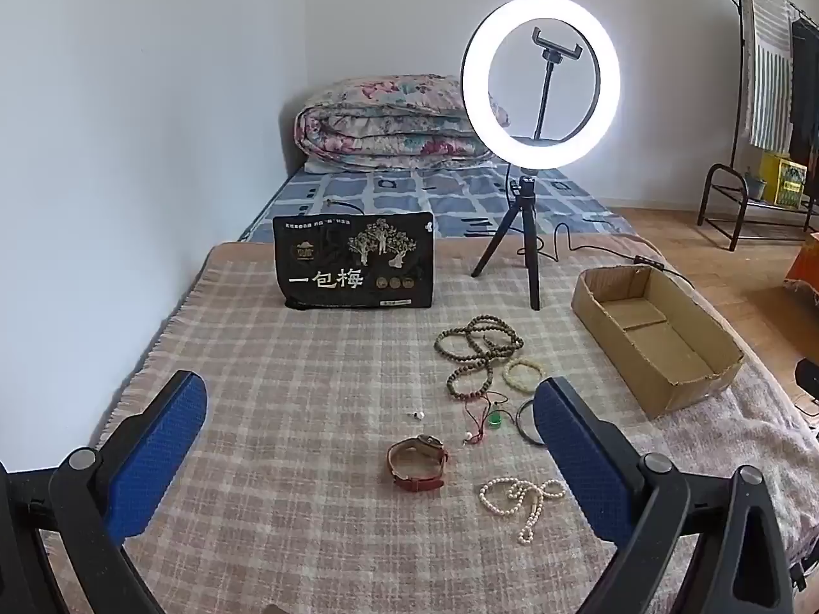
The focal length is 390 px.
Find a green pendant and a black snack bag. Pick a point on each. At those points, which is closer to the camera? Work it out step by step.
Green pendant: at (495, 422), depth ≈ 38.9 cm
Black snack bag: at (356, 261), depth ≈ 58.2 cm
Comparison: 38.9 < 58.2
Answer: green pendant
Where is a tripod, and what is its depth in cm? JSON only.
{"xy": [532, 245], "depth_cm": 57.8}
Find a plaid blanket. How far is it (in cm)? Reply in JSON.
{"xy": [270, 373], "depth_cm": 48.0}
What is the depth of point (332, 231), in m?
0.567
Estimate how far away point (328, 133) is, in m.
1.285
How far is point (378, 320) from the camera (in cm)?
57.6
